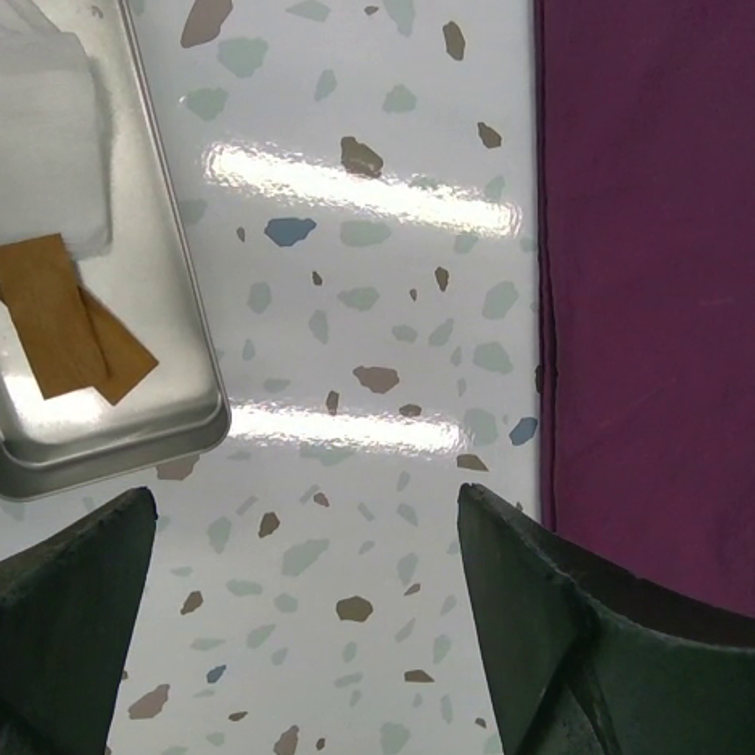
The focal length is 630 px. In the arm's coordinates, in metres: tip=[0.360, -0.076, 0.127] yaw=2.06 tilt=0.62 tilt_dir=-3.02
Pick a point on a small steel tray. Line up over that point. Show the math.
Small steel tray: pixel (33, 446)
Where the gripper would land: (248, 377)
Error right in the picture ≈ -0.084 m
Error up in the picture ≈ -0.022 m
Picture right, in the arm's axes = (cos(yaw), sin(yaw)) = (cos(2.06), sin(2.06)) = (-0.470, 0.883)
Picture up, in the arm's axes = (-sin(yaw), cos(yaw)) = (-0.883, -0.470)
Move = error right × picture right + error up × picture up = -0.084 × (-0.470, 0.883) + (-0.022) × (-0.883, -0.470) = (0.059, -0.064) m
Goal = tip + move = (0.360, -0.076) + (0.059, -0.064) = (0.419, -0.140) m
Distance to move = √(0.059² + (-0.064)²) = 0.087 m
Lined up already (within 0.02 m)? 0.087 ≥ 0.02, so no
